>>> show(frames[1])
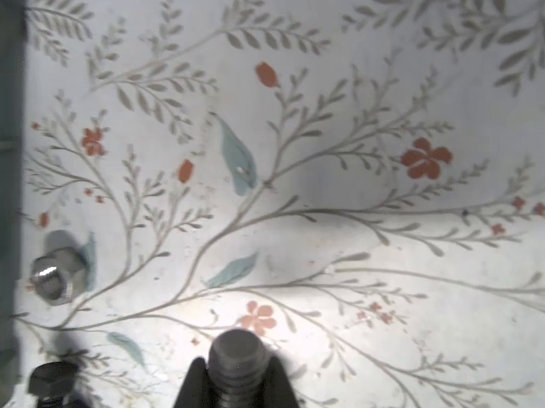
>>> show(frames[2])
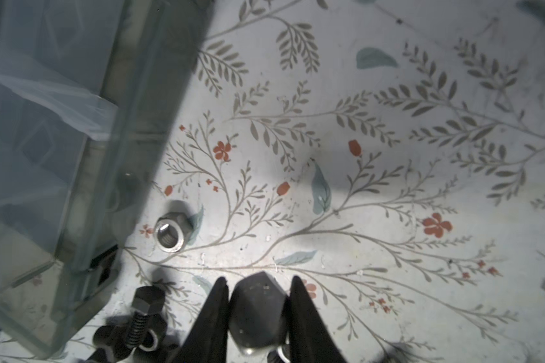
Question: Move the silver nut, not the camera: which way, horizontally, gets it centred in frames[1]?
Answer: Right

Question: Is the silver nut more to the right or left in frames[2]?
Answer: Left

